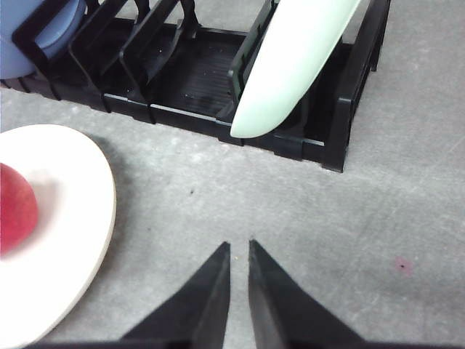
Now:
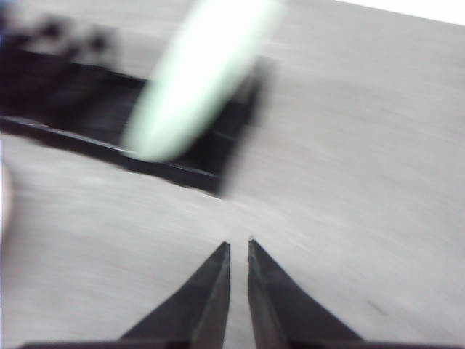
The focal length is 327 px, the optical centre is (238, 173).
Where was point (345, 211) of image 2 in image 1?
out of view
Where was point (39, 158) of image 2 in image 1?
[136, 135]
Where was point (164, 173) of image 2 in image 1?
[271, 145]
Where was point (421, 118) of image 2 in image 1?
out of view
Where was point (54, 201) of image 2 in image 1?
[157, 182]
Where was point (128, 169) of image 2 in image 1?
[227, 142]
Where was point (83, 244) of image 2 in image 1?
[192, 231]
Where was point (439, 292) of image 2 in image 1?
out of view
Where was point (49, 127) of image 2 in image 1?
[141, 101]
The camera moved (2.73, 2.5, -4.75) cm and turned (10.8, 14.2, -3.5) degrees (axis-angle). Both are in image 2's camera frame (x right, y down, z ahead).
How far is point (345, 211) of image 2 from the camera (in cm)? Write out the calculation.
Same point in image 1: out of view, so can't triangulate
Depth by eye ≈ 29.7 cm
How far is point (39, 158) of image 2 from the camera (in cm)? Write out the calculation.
Same point in image 1: (136, 135)
Lens distortion: small
With the camera's turn undone = (136, 135) rotated by (-10.8, -14.2, 3.5) degrees = (39, 187)
Parallax in y = 187 − 158 = 29 px
Pixels from centre = 187 − 173 = 14 px
Depth = (focal length × move down − pixels from centre × move ahead) ÷ parallax = (327 × 2.5 − 14 × (-4.75)) ÷ 29 = (817.5 − (-66.5)) ÷ 29 = 884 ÷ 29 = 30.5 cm
